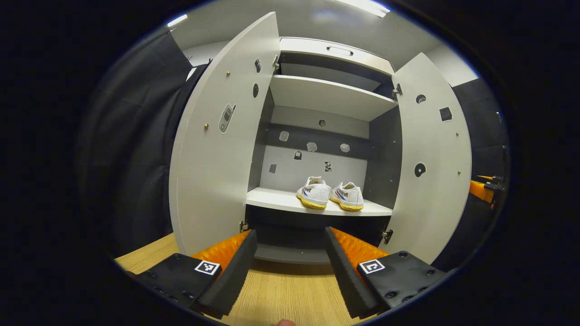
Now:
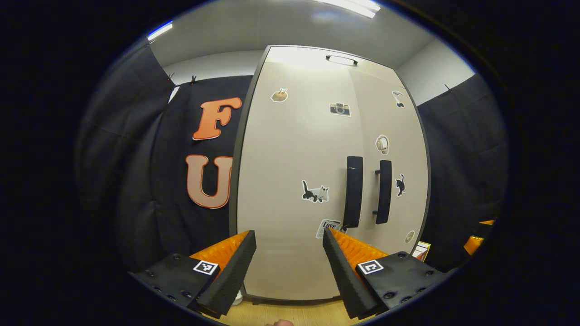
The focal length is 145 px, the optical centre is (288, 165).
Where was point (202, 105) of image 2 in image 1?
hidden
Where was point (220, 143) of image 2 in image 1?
hidden
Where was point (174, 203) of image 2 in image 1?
hidden
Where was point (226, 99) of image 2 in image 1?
hidden
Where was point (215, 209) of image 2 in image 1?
hidden
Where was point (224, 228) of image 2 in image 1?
hidden
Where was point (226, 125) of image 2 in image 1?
hidden
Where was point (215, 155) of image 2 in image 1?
hidden
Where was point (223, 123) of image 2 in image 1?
hidden
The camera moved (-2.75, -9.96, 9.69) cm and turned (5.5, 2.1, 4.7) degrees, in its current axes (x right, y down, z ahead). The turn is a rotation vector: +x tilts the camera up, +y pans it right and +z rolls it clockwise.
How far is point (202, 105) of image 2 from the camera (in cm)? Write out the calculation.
Same point in image 1: hidden, so can't triangulate
Depth by eye ≈ 76.1 cm
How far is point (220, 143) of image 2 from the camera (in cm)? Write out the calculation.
Same point in image 1: hidden, so can't triangulate
Depth by eye ≈ 72.9 cm
